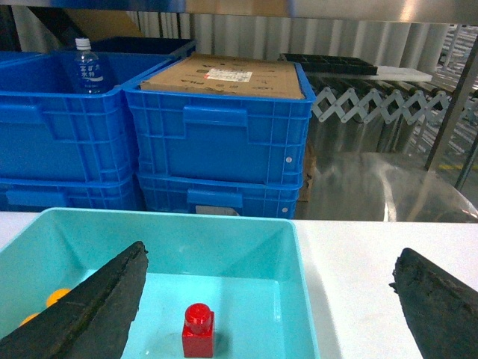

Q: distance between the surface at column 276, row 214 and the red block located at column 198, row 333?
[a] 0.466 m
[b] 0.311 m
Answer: [b] 0.311 m
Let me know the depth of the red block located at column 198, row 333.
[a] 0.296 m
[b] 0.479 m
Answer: [a] 0.296 m
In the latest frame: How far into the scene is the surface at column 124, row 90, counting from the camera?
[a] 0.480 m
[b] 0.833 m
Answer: [a] 0.480 m
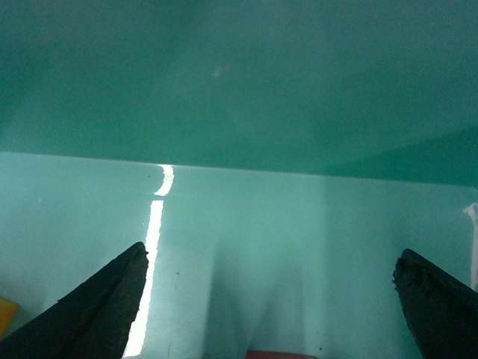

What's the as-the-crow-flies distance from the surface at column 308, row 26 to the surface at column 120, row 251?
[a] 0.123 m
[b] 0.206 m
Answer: [a] 0.123 m
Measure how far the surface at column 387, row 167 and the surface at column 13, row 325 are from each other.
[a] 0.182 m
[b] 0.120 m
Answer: [a] 0.182 m
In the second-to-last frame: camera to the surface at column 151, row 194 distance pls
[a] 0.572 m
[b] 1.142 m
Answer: [a] 0.572 m
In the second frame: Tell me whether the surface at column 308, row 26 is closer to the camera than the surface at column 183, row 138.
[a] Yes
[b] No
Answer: [a] Yes
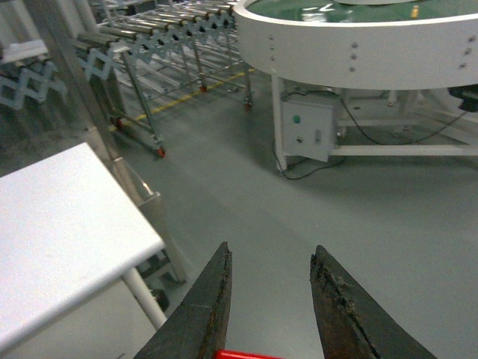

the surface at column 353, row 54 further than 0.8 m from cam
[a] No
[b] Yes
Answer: [b] Yes
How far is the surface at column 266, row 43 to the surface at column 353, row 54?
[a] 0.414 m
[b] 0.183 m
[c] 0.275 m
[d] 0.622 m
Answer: [a] 0.414 m
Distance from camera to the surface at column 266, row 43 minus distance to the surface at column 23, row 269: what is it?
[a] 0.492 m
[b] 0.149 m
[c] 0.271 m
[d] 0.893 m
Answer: [d] 0.893 m
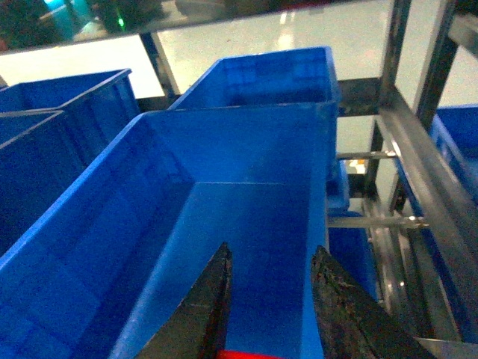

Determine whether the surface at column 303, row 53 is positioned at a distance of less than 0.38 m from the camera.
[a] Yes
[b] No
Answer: [b] No
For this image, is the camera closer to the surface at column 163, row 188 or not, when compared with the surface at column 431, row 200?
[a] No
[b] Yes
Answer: [a] No
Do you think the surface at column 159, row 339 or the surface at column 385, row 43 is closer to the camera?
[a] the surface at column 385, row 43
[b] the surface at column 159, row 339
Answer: [b] the surface at column 159, row 339
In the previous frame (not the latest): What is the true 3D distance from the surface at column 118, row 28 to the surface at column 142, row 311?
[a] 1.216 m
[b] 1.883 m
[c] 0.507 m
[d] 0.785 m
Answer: [b] 1.883 m
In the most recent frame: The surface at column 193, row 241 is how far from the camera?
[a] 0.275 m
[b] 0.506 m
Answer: [b] 0.506 m
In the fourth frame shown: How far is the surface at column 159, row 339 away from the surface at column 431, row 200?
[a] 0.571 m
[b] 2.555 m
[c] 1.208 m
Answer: [a] 0.571 m
